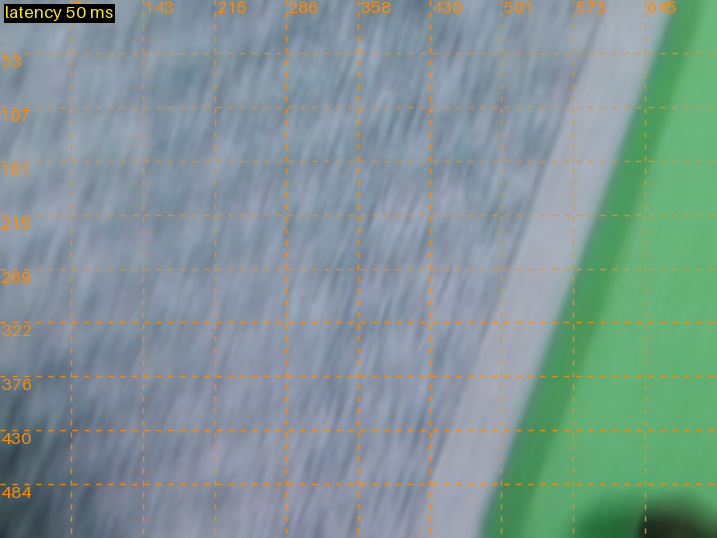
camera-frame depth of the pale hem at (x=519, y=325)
5.1 in.
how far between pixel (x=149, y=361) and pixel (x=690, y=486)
2.7 in.
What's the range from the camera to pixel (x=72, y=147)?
5.0 in.
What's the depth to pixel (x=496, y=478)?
5.1 in.
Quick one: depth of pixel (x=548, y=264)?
5.0 in.
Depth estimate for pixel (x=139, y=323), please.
5.1 in.
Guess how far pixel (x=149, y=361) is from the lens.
5.1 in.
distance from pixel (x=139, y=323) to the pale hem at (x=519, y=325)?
1.9 in.
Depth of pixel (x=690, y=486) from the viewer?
5.2 in.
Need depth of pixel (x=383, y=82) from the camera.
5.1 in.
